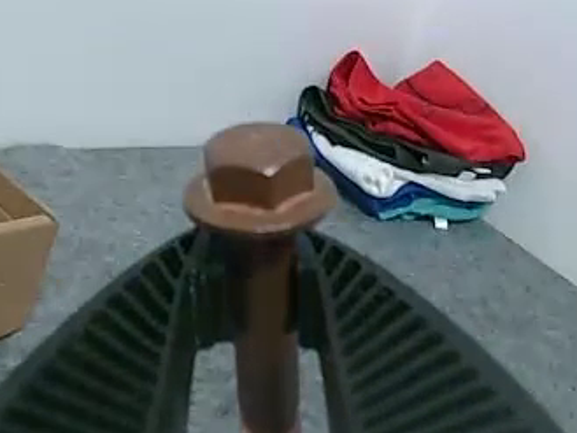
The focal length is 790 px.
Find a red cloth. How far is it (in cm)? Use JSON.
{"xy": [432, 109], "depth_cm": 75.8}
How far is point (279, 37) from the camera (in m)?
0.71
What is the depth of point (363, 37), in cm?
78.6
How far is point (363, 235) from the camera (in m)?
0.65
